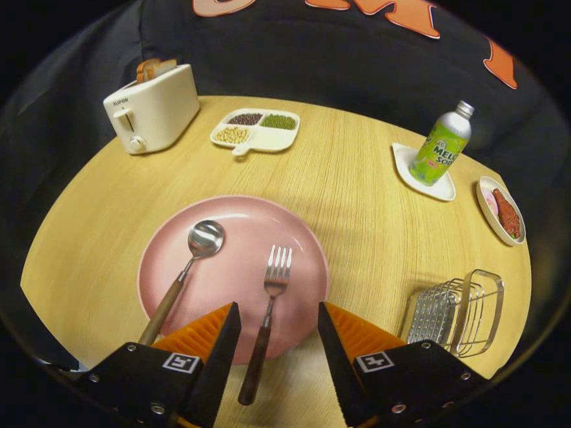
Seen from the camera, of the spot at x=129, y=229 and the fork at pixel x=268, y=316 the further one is the spot at x=129, y=229.
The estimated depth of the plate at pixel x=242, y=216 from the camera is 0.254 m.
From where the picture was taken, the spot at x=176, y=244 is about 0.223 m away.
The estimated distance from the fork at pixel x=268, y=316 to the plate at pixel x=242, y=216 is 0.137 m.
